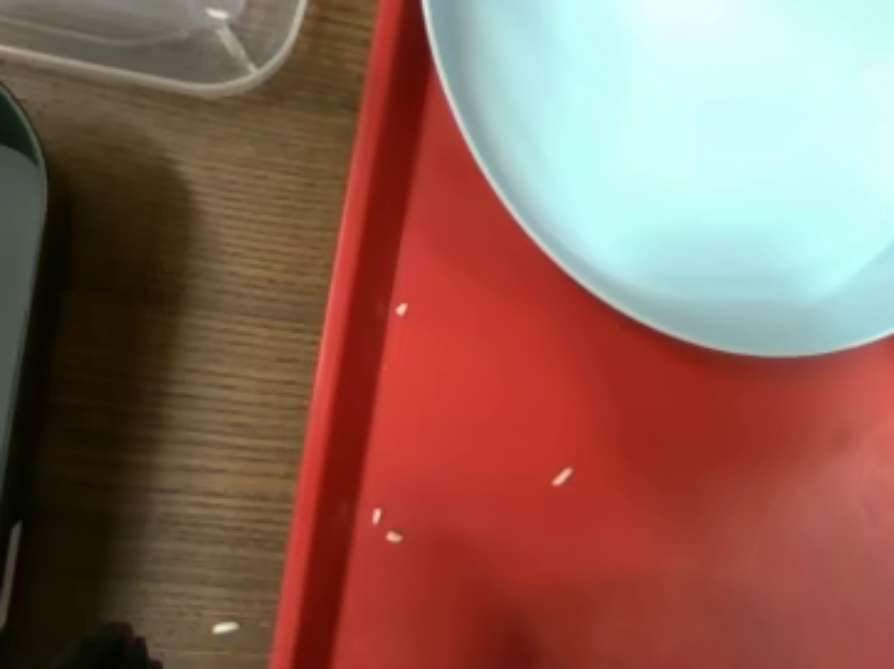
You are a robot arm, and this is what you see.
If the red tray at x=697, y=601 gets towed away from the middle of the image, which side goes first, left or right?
right
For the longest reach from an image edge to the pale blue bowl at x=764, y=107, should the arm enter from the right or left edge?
left
